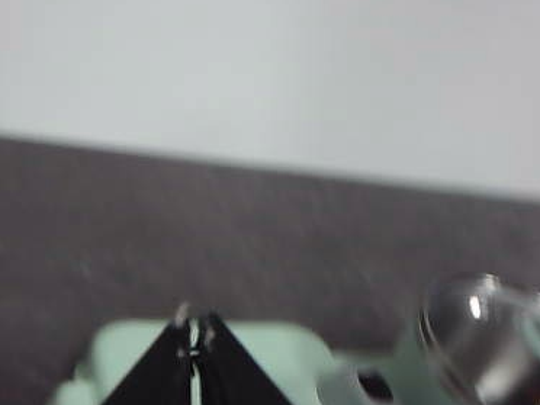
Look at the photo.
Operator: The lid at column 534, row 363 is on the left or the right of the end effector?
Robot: right
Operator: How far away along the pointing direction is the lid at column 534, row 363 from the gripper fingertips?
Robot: roughly 24.1 centimetres
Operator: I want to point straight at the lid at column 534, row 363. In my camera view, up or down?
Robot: down
